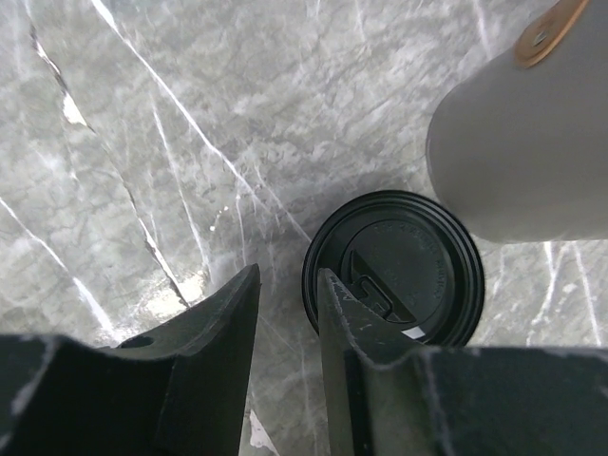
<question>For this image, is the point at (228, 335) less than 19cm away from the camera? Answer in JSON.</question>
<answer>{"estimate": true}</answer>
